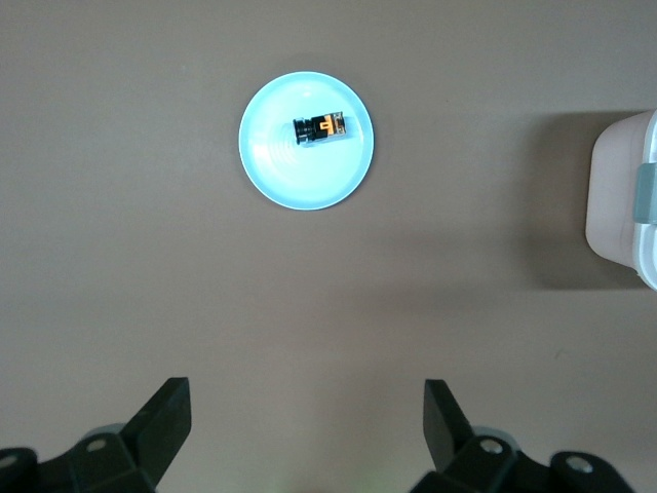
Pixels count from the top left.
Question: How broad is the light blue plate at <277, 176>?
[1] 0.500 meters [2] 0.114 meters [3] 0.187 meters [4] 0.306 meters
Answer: [3]

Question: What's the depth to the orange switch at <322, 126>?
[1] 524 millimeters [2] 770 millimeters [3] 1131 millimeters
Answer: [1]

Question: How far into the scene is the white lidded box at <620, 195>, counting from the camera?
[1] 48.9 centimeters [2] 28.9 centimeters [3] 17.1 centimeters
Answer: [1]

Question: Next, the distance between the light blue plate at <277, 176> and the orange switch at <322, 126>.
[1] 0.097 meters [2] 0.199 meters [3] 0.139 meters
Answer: [1]

